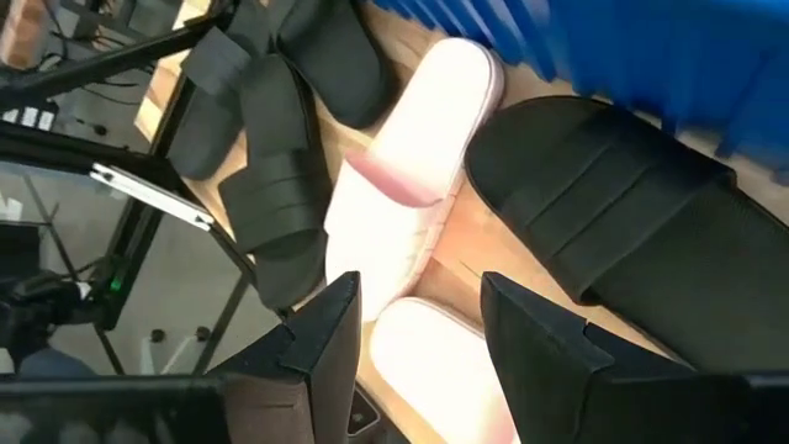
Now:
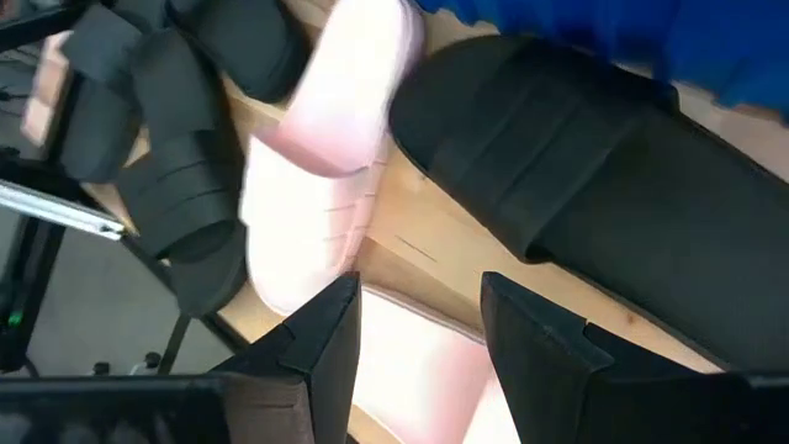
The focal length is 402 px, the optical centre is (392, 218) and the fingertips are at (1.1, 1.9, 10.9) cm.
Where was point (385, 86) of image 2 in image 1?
[465, 129]
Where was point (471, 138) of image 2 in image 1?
[543, 188]
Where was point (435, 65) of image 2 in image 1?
[513, 115]
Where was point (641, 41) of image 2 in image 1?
[710, 118]
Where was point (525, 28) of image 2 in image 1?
[600, 94]
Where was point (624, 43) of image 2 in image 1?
[693, 119]
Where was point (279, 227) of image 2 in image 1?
[357, 240]
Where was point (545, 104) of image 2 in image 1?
[614, 167]
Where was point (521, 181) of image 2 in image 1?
[585, 232]
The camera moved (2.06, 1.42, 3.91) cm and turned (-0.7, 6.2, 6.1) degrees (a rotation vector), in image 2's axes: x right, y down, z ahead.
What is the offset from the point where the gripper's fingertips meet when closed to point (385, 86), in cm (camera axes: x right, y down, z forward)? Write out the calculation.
Match in image 1: (465, 129)
Lens distortion: small
Corrected for the turn = (465, 129) rotated by (0.7, -6.2, -6.1) degrees = (411, 120)
Parallax in y = 120 - 86 = 34 px
Pixels from centre = 120 - 218 = -98 px
Depth = (focal length * move down - pixels from centre * move ahead) / parallax = (402 * 1.42 - (-98) * 3.91) / 34 = (570.84 - (-383.18)) / 34 = 954.02 / 34 = 28.1 cm
Right of the camera = (x - centre x) * depth / focal length = (385 - 392) * 28.1 / 402 = -0.5 cm
Down from the camera = (y - centre y) * depth / focal length = (86 - 218) * 28.1 / 402 = -9.2 cm
From the fingertips = (right, down, depth) - fingertips = (-0.5, -9.2, 28.1) - (1.1, 1.9, 10.9) = (-1.6, -11.1, 17.2) cm
Is that point where the fingertips would close? no
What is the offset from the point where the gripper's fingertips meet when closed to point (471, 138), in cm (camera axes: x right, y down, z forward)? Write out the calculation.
Match in image 1: (543, 188)
Lens distortion: small
Corrected for the turn = (543, 188) rotated by (0.7, -6.2, -6.1) degrees = (491, 171)
Parallax in y = 171 - 138 = 33 px
Pixels from centre = 171 - 218 = -47 px
Depth = (focal length * move down - pixels from centre * move ahead) / parallax = (402 * 1.42 - (-47) * 3.91) / 33 = (570.84 - (-183.77)) / 33 = 754.61 / 33 = 22.9 cm
Right of the camera = (x - centre x) * depth / focal length = (471 - 392) * 22.9 / 402 = 4.5 cm
Down from the camera = (y - centre y) * depth / focal length = (138 - 218) * 22.9 / 402 = -4.6 cm
From the fingertips = (right, down, depth) - fingertips = (4.5, -4.6, 22.9) - (1.1, 1.9, 10.9) = (3.4, -6.5, 12.0) cm
Is that point where the fingertips would close? no
